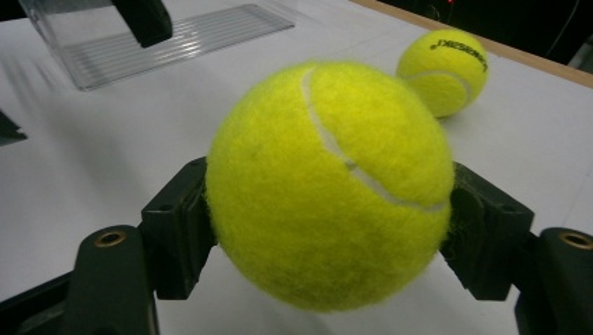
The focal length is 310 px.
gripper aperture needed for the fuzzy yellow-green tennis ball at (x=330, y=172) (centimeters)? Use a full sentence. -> Side to side, the width of the fuzzy yellow-green tennis ball at (x=330, y=172) is about 4.8 cm.
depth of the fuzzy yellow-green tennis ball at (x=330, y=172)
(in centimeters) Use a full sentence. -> From where the picture was taken, the fuzzy yellow-green tennis ball at (x=330, y=172) is about 4.7 cm away.
